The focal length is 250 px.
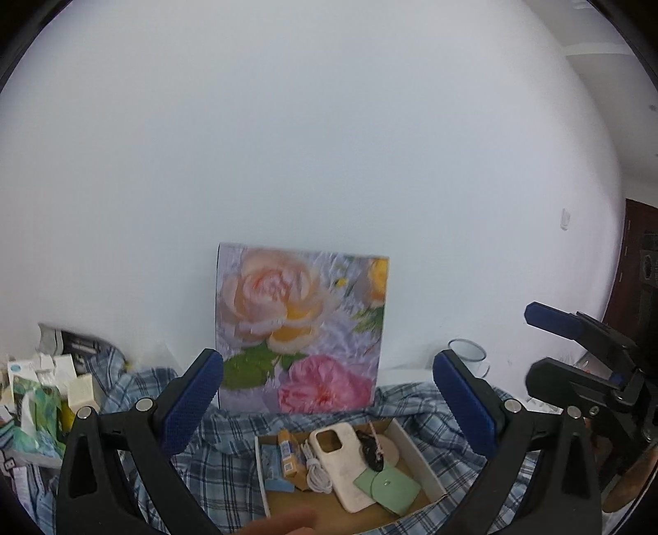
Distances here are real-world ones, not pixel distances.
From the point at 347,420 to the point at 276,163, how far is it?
0.467 meters

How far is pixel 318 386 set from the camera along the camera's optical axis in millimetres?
426

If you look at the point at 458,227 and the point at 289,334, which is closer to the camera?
the point at 289,334

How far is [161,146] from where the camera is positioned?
32.1cm

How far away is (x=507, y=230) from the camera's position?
1.974 ft

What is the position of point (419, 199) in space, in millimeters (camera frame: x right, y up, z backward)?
(190, 164, -492)

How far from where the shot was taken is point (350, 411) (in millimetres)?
435

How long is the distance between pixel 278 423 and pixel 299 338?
6.28 inches

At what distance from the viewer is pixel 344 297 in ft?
1.424

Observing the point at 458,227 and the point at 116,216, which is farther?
the point at 458,227

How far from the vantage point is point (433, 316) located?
595 millimetres

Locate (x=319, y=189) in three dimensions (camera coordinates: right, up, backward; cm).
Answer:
(-1.7, 15.5, -42.9)

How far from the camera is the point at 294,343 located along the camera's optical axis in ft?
1.359

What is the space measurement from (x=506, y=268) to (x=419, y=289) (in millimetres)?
353

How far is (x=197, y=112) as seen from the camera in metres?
0.323

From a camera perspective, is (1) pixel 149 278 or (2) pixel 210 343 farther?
(2) pixel 210 343

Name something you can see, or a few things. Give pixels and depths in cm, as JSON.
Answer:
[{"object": "flower painting", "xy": [300, 329], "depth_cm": 41.7}, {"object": "enamel mug", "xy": [469, 354], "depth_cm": 55.0}, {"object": "white phone case", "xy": [341, 465], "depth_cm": 28.9}, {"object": "blue plaid cloth", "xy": [214, 473], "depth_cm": 25.4}, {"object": "green pouch", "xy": [387, 486], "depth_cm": 26.5}, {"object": "shallow cardboard box", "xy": [415, 453], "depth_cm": 31.3}]

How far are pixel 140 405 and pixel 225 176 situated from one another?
0.393 meters
